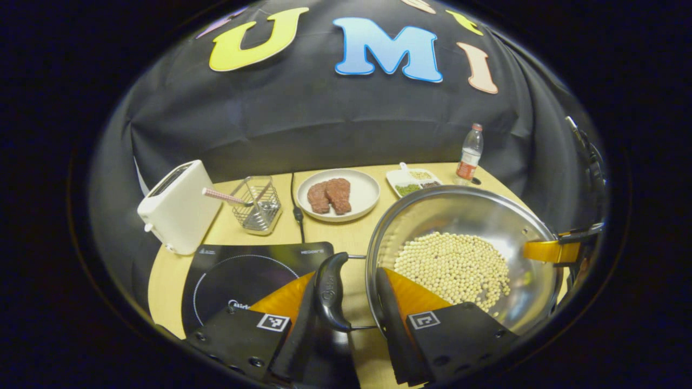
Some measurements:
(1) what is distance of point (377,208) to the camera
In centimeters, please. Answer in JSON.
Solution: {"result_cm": 39.3}
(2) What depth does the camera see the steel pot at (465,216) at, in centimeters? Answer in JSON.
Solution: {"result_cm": 21.8}
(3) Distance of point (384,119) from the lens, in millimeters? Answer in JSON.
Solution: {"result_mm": 479}
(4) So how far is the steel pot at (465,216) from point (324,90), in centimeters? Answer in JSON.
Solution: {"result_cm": 49.4}
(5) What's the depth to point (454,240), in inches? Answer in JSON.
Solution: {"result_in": 8.4}
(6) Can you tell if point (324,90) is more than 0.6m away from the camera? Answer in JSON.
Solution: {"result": false}
